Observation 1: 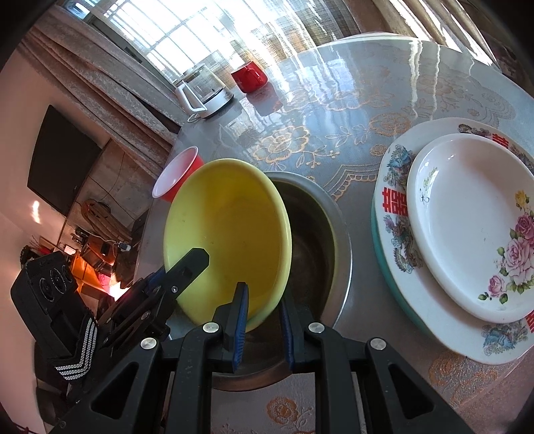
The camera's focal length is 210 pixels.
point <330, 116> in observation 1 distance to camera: 0.256 metres.
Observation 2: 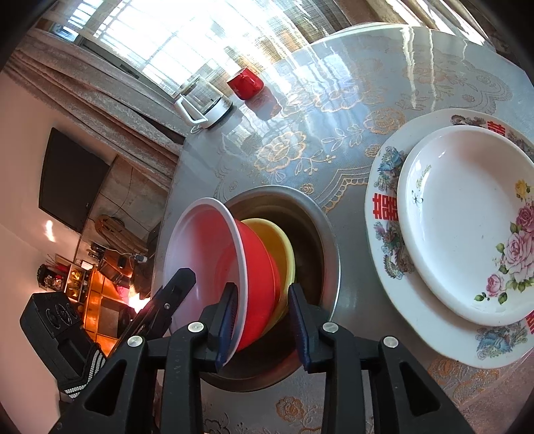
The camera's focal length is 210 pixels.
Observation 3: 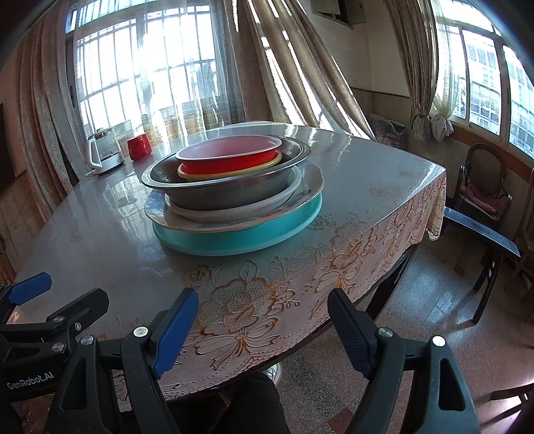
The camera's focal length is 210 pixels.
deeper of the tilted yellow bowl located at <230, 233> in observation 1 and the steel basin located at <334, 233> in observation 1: The tilted yellow bowl.
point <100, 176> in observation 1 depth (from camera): 1.157 metres.
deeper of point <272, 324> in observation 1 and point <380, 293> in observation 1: Point <272, 324> in observation 1.
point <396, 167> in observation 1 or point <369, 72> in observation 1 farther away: Point <369, 72> in observation 1.
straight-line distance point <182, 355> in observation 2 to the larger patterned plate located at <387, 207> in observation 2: 0.143 metres.
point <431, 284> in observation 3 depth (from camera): 1.001 metres.
